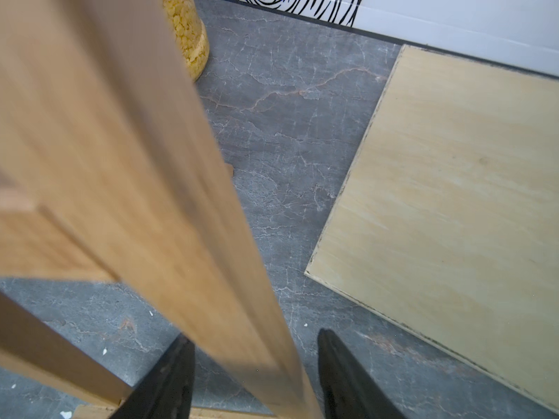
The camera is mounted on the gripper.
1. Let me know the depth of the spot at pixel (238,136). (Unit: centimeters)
29 cm.
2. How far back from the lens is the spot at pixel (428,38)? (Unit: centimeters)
34 cm.
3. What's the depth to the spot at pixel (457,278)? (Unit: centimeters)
22 cm.
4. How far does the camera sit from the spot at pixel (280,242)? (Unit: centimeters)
24 cm.
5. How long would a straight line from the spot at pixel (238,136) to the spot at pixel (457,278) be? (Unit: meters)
0.26 m.
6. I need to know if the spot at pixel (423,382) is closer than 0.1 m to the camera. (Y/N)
N.
